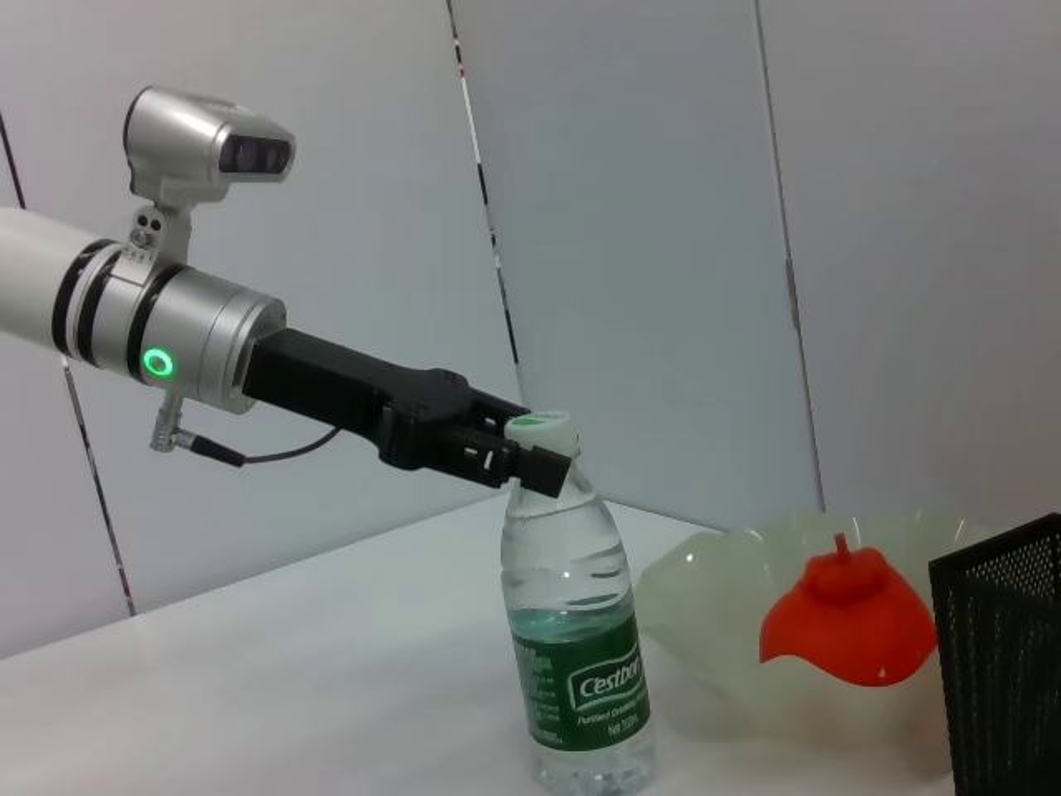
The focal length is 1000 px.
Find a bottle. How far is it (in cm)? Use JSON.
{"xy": [566, 572], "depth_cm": 45.4}
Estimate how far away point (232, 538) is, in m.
0.92
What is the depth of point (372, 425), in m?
0.45
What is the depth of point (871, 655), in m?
0.49
